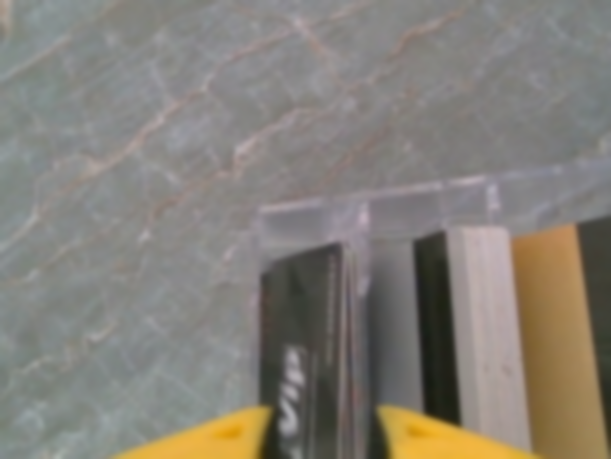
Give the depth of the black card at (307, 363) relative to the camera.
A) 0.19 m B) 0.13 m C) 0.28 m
B
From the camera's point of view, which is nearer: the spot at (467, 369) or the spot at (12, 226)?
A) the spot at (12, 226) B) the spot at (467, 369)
B
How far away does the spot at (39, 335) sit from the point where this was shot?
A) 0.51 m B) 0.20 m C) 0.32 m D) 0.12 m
B
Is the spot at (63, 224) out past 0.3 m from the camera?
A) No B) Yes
A
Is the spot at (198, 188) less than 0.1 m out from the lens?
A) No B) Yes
A
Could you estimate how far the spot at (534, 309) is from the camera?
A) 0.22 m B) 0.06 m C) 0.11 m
C
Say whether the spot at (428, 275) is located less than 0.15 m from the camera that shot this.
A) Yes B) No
A
